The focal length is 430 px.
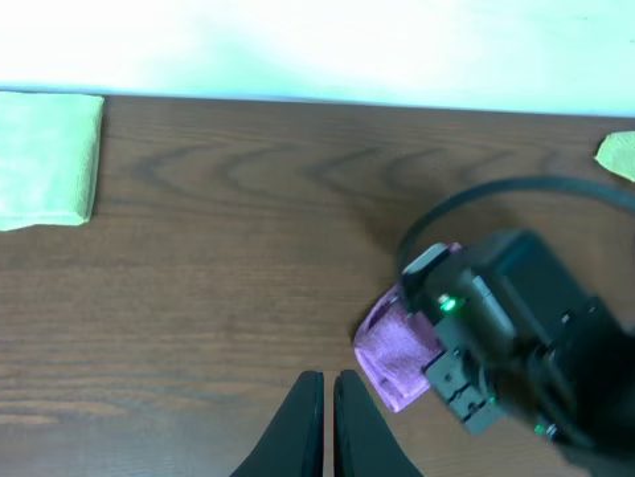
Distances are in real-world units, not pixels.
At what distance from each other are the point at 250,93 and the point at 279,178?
0.129 meters

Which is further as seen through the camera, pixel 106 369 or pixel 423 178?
pixel 423 178

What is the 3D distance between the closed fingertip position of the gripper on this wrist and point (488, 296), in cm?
14.7

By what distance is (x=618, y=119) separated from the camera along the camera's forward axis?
0.670 meters

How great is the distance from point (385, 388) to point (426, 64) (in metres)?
0.394

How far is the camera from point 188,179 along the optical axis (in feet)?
1.613

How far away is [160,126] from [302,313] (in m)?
0.273

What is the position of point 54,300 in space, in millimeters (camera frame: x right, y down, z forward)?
(-257, 60, 422)

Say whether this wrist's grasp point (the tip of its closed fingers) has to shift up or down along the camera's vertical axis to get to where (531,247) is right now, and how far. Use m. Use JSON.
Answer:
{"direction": "up", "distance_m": 0.030}

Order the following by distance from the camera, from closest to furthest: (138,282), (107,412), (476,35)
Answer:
(107,412) → (138,282) → (476,35)

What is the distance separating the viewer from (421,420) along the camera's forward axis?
0.452m

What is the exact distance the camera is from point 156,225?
18.38 inches

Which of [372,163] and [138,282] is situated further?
[372,163]

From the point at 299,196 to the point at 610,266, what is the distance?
431 mm

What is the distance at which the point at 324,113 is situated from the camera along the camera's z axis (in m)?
0.560

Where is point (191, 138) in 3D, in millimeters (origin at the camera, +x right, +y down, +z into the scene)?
(-149, -118, 509)

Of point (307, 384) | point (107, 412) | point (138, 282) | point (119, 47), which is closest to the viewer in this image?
point (307, 384)

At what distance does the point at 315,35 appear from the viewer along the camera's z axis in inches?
19.08

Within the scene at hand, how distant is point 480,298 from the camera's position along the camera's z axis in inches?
8.62

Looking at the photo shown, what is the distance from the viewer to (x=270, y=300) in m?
0.464

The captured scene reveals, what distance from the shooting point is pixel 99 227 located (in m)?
0.454

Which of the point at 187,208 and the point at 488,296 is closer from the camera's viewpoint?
the point at 488,296

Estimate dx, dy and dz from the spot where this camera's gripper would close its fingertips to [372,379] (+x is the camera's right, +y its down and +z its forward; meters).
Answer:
(0.057, 0.115, 0.358)

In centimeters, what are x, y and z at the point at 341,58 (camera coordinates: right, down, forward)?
(3.0, -21.8, 52.1)

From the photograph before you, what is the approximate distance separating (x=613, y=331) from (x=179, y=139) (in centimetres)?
45.8

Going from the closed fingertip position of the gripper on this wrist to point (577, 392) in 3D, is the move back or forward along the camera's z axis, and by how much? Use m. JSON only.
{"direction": "forward", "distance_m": 0.100}

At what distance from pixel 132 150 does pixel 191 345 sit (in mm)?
230
